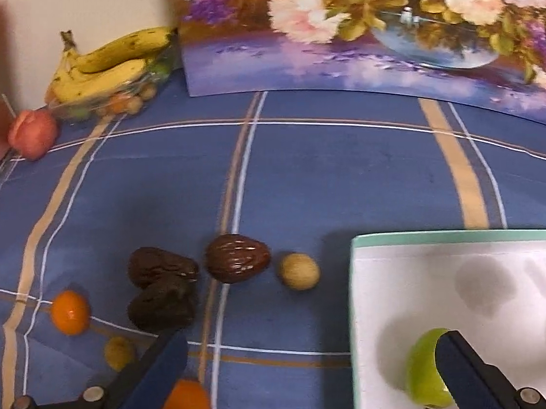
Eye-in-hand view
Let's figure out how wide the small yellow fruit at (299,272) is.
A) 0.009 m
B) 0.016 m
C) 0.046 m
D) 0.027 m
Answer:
D
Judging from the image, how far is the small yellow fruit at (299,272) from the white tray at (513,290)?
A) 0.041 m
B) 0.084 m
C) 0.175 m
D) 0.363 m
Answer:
C
